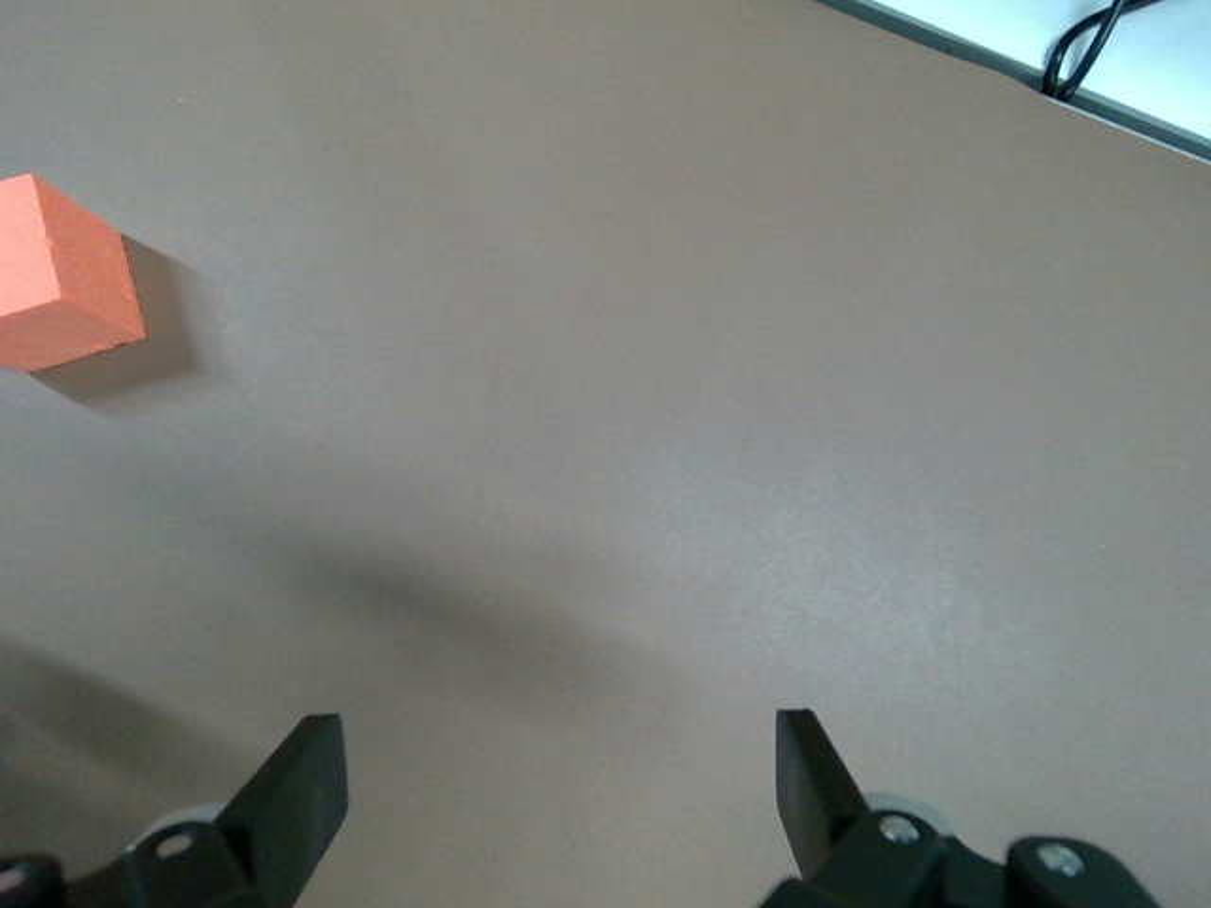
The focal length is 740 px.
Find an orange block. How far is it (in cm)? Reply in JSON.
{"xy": [69, 307], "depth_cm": 31.7}
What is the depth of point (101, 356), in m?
0.364
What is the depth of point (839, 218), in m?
0.375
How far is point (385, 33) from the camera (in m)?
0.386
